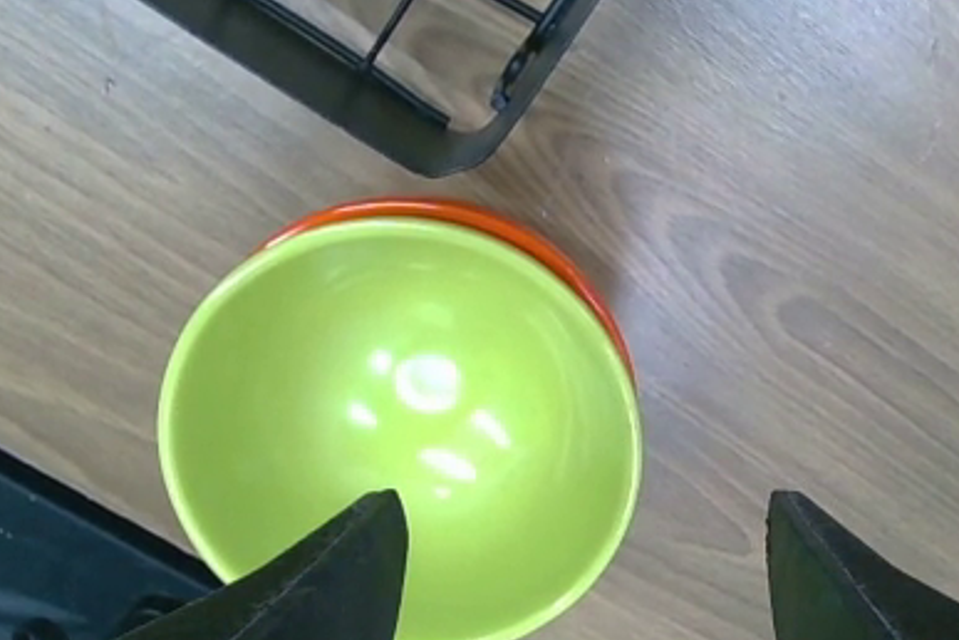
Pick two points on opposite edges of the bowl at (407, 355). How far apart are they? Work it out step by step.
Physical size ≈ 10.9 cm
Edges: (183, 328), (623, 529)
Size in the image = √((623 - 183)² + (529 - 328)²) = 484 px
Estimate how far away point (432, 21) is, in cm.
26.2
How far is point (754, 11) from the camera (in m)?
0.26
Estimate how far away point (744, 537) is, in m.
0.33
